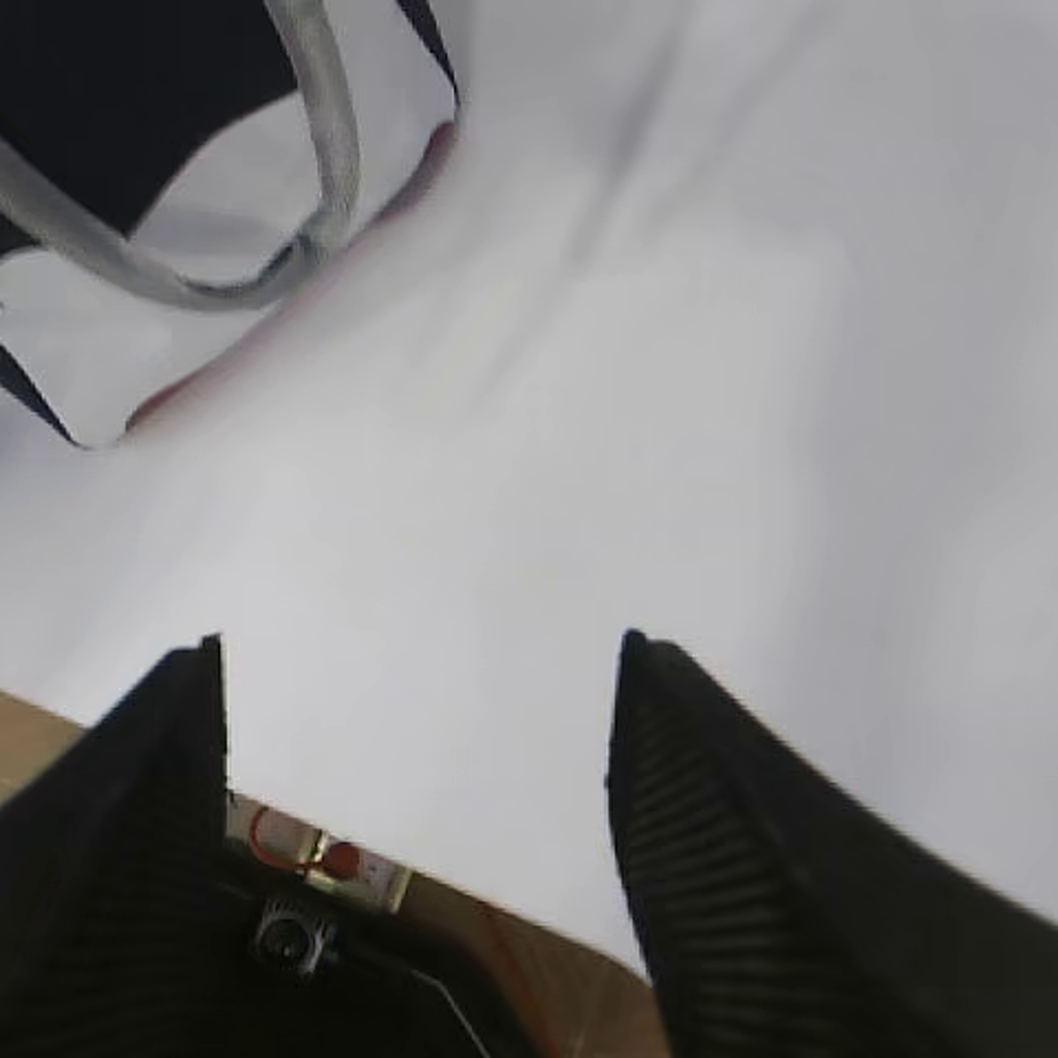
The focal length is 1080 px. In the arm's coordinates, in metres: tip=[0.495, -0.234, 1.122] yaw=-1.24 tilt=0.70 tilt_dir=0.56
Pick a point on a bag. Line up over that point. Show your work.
Bag: pixel (82, 188)
Spot straight below the gripper: (549, 746)
Offset right in the picture ≈ -0.130 m
Offset up in the picture ≈ 0.172 m
Picture right, in the arm's axes = (cos(yaw), sin(yaw)) = (cos(-1.24), sin(-1.24)) = (0.325, -0.946)
Picture up, in the arm's axes = (-sin(yaw), cos(yaw)) = (0.946, 0.325)
Move = offset right * picture right + offset up * picture up = -0.130 * (0.325, -0.946) + 0.172 * (0.946, 0.325) = (0.120, 0.179) m
New position = tip + move = (0.495, -0.234) + (0.120, 0.179) = (0.615, -0.055) m
Length of the move = sqrt(0.120^2 + 0.179^2) = 0.216 m
Lined up to begin with (within 0.02 m)? 0.216 >= 0.02, so no
